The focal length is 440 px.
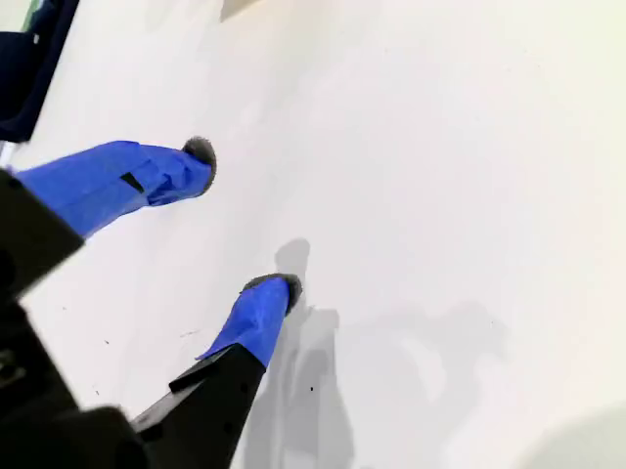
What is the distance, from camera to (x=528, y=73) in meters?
0.139

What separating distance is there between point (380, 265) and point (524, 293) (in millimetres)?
48

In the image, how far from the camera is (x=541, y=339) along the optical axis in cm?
11.9

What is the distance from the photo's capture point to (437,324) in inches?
5.42

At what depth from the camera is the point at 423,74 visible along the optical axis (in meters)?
0.163

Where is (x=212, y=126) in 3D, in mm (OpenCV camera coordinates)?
(-56, -58, 238)

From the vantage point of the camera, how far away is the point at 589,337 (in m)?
0.112

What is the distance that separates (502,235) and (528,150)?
0.027 metres

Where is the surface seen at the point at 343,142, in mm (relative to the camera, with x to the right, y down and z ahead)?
(11, -37, 179)

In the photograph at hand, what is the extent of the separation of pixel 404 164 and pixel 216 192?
105 millimetres

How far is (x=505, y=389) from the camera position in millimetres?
122

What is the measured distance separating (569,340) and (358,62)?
0.130 metres

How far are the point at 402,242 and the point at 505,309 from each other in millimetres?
40

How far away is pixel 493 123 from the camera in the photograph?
0.142m

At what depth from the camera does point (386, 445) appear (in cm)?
13.9

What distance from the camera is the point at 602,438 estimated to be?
0.348 feet

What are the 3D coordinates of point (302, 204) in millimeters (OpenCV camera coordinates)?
(-6, -12, 185)

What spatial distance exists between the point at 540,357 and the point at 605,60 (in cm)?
8.5

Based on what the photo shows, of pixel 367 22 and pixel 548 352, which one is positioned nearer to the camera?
pixel 548 352

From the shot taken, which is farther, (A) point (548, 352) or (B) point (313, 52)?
(B) point (313, 52)
